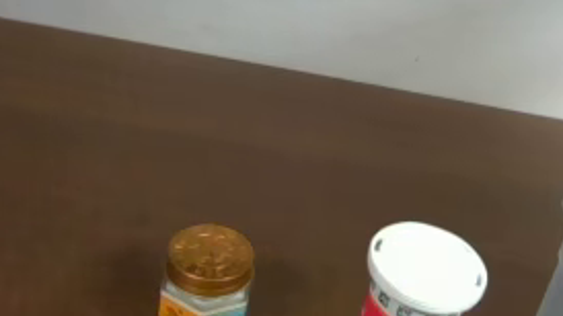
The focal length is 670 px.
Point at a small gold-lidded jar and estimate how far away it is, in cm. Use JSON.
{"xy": [210, 251], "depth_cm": 30.2}
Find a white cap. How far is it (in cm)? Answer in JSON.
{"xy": [428, 269], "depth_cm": 18.1}
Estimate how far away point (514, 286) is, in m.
0.421
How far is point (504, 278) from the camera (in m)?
0.428
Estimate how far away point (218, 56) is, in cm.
62.1
